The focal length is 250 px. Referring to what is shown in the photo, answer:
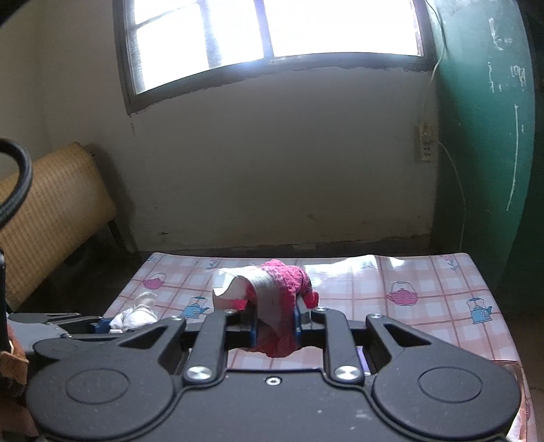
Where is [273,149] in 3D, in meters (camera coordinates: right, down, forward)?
(-0.004, -0.379, 1.035)

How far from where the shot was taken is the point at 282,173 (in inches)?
42.81

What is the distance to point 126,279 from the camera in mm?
1310

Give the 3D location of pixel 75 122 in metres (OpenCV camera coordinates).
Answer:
(-1.146, -0.669, 1.005)

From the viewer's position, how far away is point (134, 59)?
0.87m

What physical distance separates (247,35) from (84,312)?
5.325 feet

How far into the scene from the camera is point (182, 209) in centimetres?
124.1

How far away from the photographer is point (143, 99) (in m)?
0.95

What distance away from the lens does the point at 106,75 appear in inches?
34.36

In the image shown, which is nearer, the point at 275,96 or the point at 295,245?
the point at 275,96

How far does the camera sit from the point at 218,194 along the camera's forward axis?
1.18 meters

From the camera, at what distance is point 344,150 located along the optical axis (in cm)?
99.8

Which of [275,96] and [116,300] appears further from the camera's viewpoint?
[275,96]

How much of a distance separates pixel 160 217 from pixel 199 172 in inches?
14.40

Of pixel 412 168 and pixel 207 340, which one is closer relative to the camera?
pixel 207 340

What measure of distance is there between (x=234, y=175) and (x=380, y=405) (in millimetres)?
1141

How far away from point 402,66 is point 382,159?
17.43 inches

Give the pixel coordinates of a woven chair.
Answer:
(51, 203)
